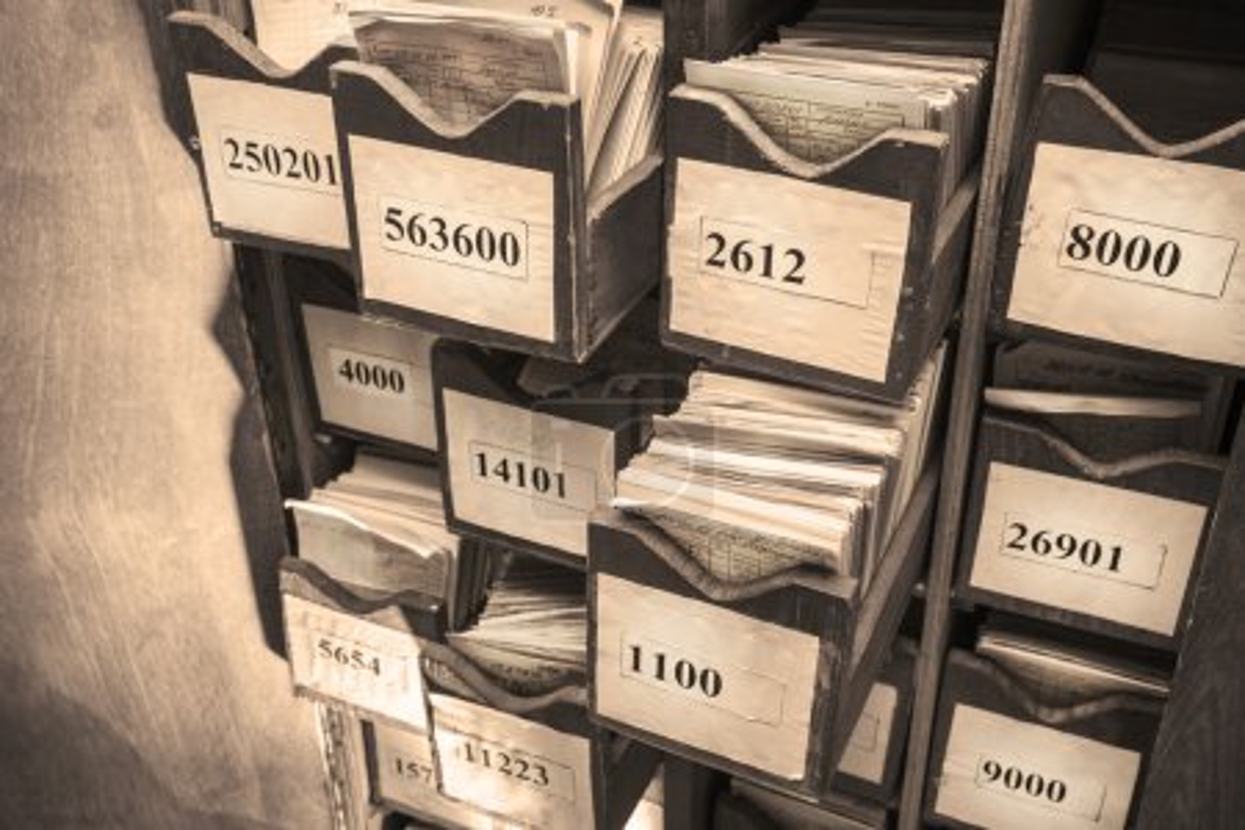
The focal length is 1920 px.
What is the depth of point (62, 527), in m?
1.582
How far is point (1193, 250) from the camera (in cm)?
110.1
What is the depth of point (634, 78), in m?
1.175
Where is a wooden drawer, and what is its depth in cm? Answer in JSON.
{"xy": [742, 651], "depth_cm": 117.1}
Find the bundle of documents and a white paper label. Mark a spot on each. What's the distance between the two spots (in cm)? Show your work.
Bundle of documents: pixel (781, 474), depth ~ 115.2 cm
White paper label: pixel (787, 266), depth ~ 110.4 cm
Gap in the image plane ~ 12.1 cm
Depth gap = 115.2 - 110.4 = 4.8 cm
Total distance = sqrt(gap in the image plane**2 + depth gap**2) = sqrt(12.1**2 + 4.8**2) = 13.0 cm
